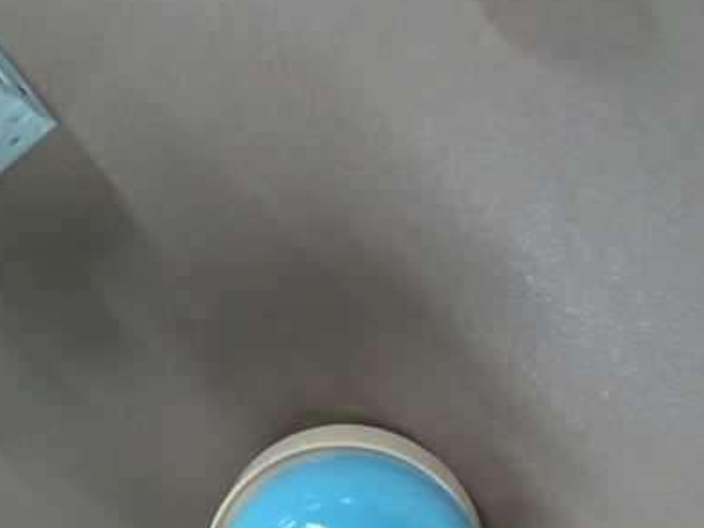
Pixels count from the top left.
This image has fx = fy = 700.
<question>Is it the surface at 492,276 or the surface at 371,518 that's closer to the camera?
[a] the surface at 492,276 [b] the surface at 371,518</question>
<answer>b</answer>
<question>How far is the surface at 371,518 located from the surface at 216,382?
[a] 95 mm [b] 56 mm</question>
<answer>b</answer>
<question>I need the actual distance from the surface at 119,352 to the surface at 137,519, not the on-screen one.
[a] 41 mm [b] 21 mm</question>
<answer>a</answer>
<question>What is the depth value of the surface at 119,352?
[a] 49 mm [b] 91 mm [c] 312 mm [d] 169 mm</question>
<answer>d</answer>
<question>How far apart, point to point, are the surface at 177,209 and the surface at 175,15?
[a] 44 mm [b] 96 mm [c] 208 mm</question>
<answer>a</answer>
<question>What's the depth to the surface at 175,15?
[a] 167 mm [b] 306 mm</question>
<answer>a</answer>
